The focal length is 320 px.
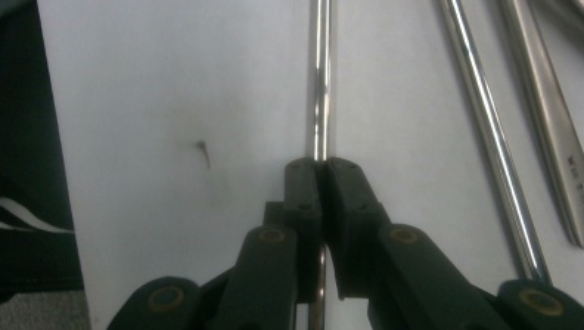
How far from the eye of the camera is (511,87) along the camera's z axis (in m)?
0.108

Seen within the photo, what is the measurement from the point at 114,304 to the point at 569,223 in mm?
166

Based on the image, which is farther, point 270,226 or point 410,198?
point 410,198

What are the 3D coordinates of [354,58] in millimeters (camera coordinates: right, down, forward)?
(21, -35, 105)

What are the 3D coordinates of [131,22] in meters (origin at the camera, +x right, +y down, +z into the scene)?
(-0.050, -0.045, 0.100)

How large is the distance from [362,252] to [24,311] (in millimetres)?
908

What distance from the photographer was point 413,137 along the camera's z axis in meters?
0.110

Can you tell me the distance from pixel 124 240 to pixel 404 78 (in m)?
0.110

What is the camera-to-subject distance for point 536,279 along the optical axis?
0.118 meters

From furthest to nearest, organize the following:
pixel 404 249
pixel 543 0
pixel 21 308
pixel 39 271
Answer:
1. pixel 21 308
2. pixel 39 271
3. pixel 543 0
4. pixel 404 249

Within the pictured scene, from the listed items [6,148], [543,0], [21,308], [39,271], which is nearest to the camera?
[543,0]

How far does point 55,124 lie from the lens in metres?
0.157

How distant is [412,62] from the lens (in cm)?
10.6

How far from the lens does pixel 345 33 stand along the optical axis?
0.339 feet

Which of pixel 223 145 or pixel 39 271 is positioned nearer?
pixel 223 145

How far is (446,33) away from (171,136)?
97mm

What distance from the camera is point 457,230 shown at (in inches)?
4.55

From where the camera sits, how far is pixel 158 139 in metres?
0.106

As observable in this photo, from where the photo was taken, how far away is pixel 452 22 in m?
0.104

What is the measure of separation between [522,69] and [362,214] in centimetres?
8.4

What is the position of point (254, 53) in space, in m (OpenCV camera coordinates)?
(-0.012, -0.036, 0.103)

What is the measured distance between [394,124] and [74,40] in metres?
0.107

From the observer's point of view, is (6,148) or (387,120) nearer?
(387,120)
